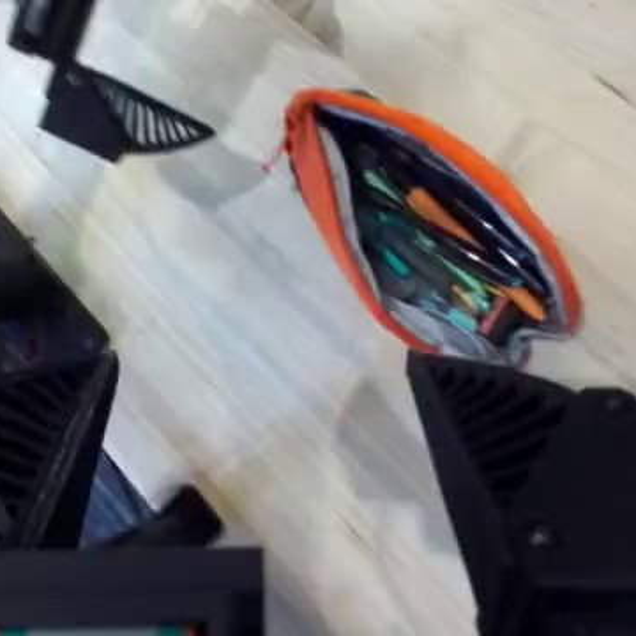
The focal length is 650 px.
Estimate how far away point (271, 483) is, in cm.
48.7
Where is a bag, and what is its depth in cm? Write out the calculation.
Location: (440, 241)
Edges: (320, 90), (525, 358)
Span in the image = sqrt((525 - 320)^2 + (358 - 90)^2) = 337 px
Physical span: about 21.1 cm
Distance = focal length * physical span / span in the image = 650 * 21.1 / 337 = 40.7 cm
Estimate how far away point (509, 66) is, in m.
0.440
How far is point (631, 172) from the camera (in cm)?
41.2
